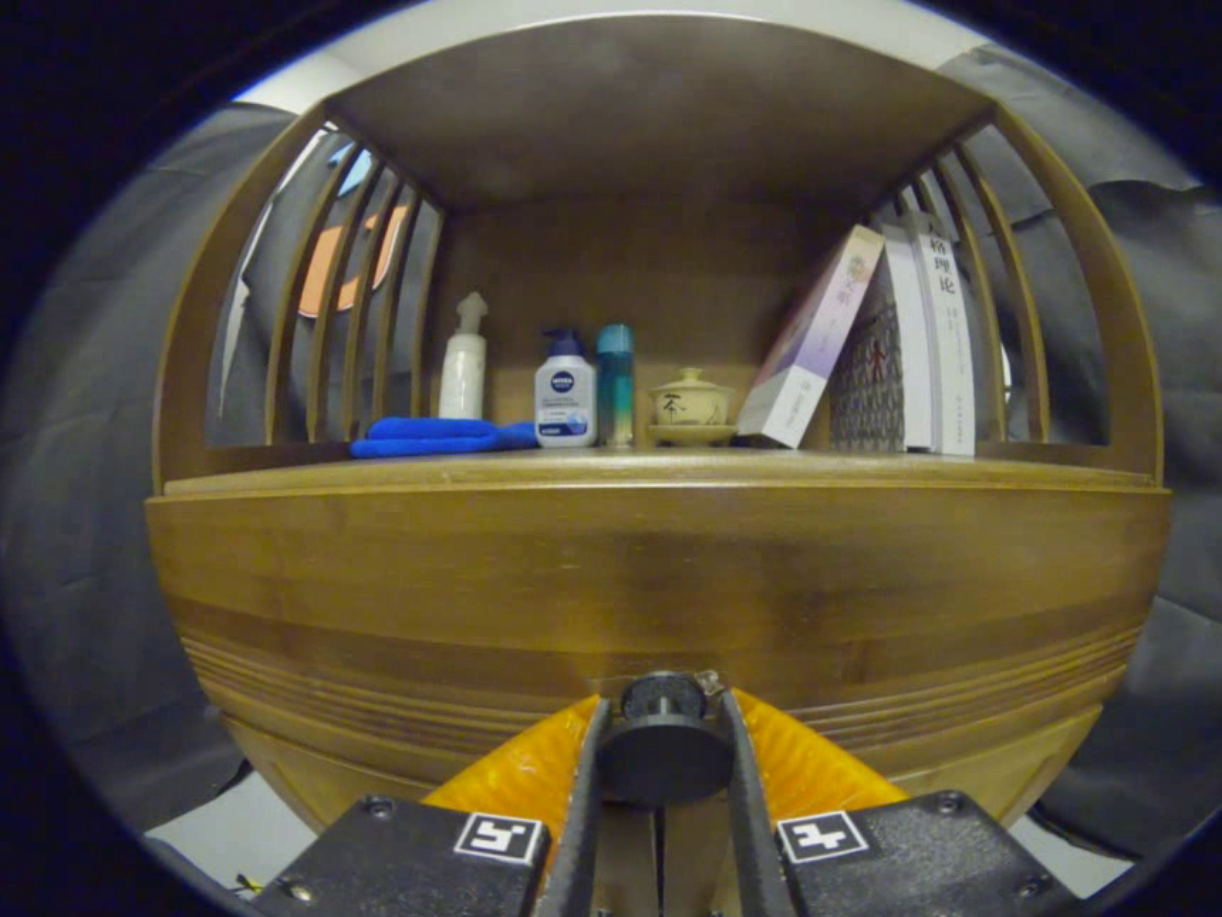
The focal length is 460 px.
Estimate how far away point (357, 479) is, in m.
0.128
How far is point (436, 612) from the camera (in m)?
0.133
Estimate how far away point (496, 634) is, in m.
0.135
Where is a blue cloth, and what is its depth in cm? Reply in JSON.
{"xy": [404, 435], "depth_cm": 32.2}
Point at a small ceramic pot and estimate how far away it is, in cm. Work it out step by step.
Position in the image: (694, 400)
Edges: (652, 395), (731, 395)
Size in pixels = 731 - 652 = 79 px
True size ≈ 7.1 cm
Depth = focal length · true size / size in pixels = 460 · 7.1 / 79 = 41.3 cm
